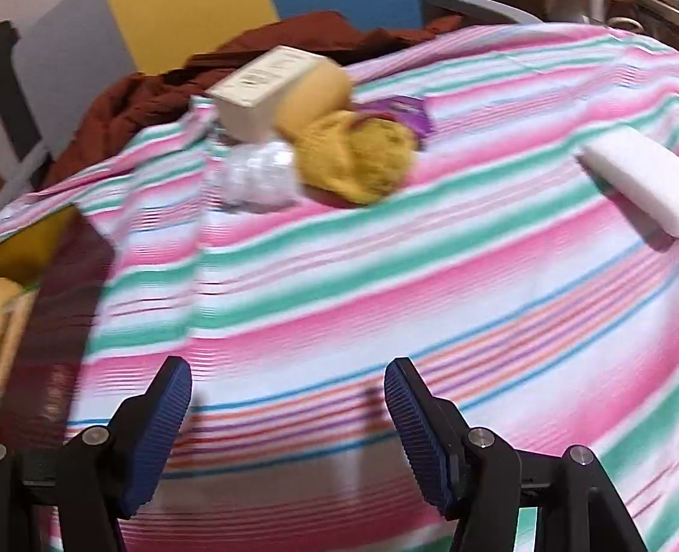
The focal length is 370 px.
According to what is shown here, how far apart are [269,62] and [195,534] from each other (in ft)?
1.13

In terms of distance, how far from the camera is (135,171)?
1.104ft

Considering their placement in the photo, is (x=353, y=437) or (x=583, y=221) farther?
(x=583, y=221)

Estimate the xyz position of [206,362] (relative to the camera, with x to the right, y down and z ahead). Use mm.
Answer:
(-63, 43, 167)

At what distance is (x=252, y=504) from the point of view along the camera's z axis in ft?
0.40

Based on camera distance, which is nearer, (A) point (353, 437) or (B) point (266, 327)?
(A) point (353, 437)

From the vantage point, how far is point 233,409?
0.491 ft

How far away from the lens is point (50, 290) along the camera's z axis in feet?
0.54

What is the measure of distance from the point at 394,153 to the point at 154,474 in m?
0.19

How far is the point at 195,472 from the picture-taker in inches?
5.16

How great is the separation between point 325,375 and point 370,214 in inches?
4.08

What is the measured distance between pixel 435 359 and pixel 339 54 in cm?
40.4

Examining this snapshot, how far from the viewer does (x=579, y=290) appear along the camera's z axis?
154 millimetres

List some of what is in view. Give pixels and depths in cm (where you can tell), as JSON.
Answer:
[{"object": "yellow cloth", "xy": [358, 157], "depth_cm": 20.3}, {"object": "purple packet", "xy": [402, 111]}, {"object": "white block", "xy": [649, 180]}, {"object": "cream box", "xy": [267, 87], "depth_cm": 26.6}]

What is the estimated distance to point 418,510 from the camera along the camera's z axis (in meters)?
0.11

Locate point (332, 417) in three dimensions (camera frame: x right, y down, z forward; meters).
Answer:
(-0.002, 0.057, 0.142)

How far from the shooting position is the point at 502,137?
0.799ft

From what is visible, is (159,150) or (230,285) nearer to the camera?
(230,285)
